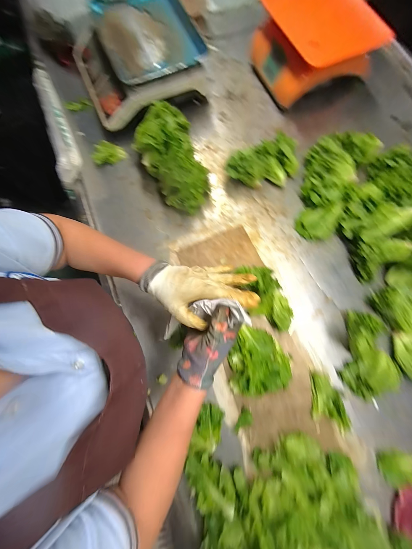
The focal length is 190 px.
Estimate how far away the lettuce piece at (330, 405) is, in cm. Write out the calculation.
Opposite edges: (318, 371), (341, 432)
True size: about 13.9 cm
Apparent size = sqrt((341 - 318)^2 + (432 - 371)^2) = 65 px
Distance from the camera = focal length * true size / apparent size = 190 * 13.9 / 65 = 40.6 cm
